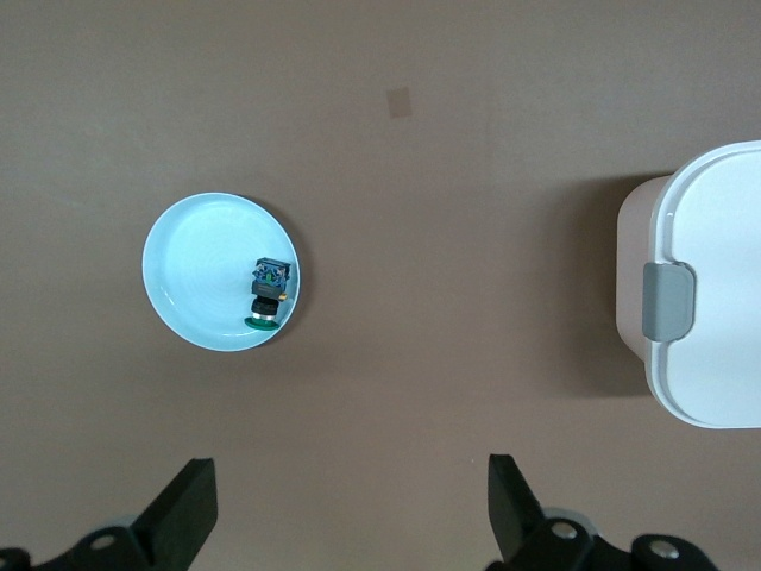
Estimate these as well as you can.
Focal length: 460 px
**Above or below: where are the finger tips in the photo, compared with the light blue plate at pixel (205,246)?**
In the photo, the finger tips are below the light blue plate at pixel (205,246).

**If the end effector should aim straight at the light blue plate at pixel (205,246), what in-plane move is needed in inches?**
7.9 inches to the left and 3.2 inches up in the tool frame.

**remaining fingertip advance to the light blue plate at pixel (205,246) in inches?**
15.1 inches ahead.

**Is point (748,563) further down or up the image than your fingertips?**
In the image, point (748,563) appears further down.

